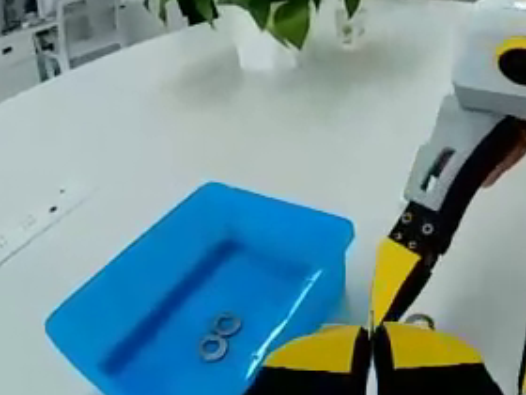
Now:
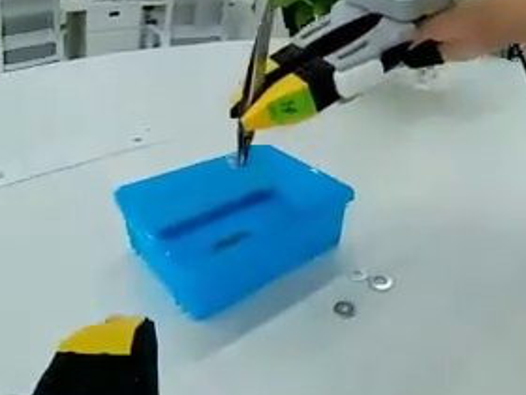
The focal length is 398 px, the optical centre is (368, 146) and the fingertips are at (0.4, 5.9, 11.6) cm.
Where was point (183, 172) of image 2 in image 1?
[115, 259]
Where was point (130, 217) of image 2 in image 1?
[71, 351]
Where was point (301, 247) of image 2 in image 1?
[314, 312]
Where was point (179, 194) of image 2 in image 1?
[122, 290]
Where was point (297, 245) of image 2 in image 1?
[309, 311]
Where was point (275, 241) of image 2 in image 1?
[278, 317]
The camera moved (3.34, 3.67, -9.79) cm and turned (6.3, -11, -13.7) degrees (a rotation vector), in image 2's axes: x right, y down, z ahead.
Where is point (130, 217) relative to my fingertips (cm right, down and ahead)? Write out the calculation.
Same point in image 1: (71, 351)
Lens distortion: too large to triangulate
Estimated depth: about 24.5 cm
Right of the camera: about -17.1 cm
Down from the camera: about 5.1 cm
From the fingertips = (right, down, depth) - fingertips = (-17.1, 5.1, 24.5) - (0.4, 5.9, 11.6) = (-17.5, -0.8, 12.9) cm
Between the fingers? no
